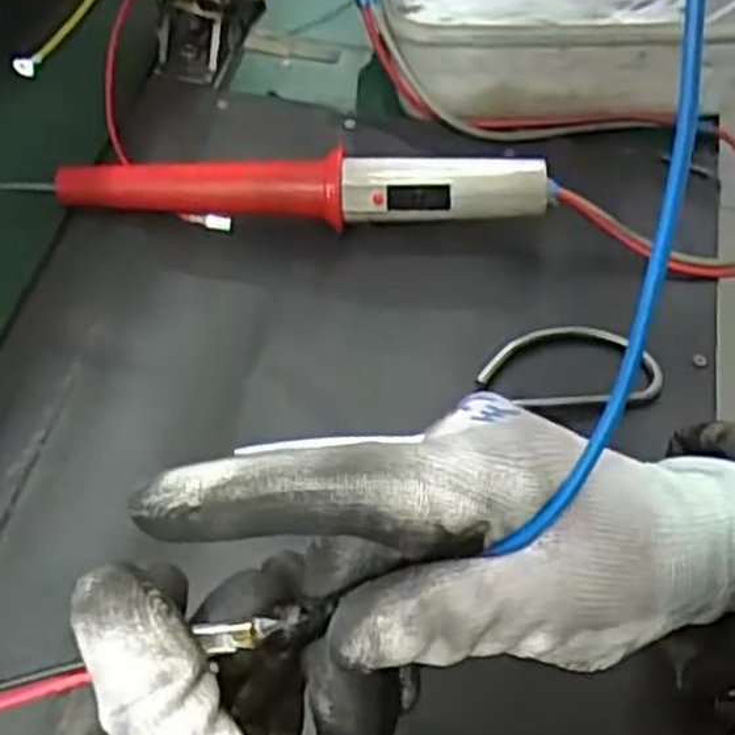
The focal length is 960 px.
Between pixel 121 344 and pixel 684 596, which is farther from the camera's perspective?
pixel 121 344

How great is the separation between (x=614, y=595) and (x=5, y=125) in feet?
1.559

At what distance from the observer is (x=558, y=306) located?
489mm

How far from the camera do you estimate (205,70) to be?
1.947ft

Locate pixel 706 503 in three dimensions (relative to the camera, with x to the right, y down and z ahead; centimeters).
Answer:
(9.7, 3.9, 27.1)

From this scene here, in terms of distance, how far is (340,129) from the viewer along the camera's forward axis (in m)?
0.569

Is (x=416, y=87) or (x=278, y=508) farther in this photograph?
(x=416, y=87)

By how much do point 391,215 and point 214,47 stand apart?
180mm

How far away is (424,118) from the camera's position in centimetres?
56.0

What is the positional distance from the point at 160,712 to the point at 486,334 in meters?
0.299

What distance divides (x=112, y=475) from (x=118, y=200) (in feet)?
0.527

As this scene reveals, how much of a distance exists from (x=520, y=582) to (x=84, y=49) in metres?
0.478

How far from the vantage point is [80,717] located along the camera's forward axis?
0.766 ft

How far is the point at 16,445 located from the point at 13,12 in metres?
0.353

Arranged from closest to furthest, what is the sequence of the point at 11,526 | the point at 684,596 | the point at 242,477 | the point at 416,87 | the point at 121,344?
the point at 242,477 → the point at 684,596 → the point at 11,526 → the point at 121,344 → the point at 416,87

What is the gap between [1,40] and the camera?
0.629 meters

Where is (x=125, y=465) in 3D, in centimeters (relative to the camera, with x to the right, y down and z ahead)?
(-10.8, 4.4, 43.2)

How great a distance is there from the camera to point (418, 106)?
0.559 metres

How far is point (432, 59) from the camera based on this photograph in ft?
1.750

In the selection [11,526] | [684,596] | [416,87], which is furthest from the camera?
[416,87]

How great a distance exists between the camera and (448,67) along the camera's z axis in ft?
1.765

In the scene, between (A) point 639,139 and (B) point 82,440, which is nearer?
(B) point 82,440

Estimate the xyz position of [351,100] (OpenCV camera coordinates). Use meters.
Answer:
(-0.009, -0.159, 0.585)
